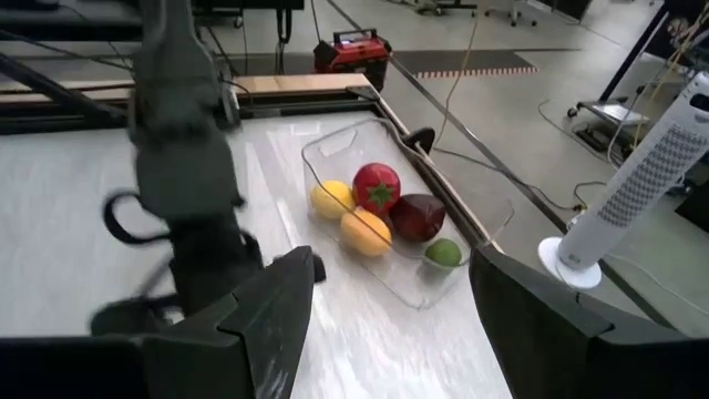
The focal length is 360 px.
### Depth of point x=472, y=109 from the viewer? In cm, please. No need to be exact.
The distance from the camera to point x=472, y=109 is 288 centimeters.

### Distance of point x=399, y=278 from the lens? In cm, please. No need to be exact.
The estimated depth of point x=399, y=278 from the camera is 48 centimeters.

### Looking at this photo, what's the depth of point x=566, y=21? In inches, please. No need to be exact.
The distance between the lens and point x=566, y=21 is 207 inches.

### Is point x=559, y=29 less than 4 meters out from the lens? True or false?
false

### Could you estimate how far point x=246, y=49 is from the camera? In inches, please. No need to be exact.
From the viewpoint of this photo, point x=246, y=49 is 115 inches away.

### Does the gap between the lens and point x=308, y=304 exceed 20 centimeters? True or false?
false

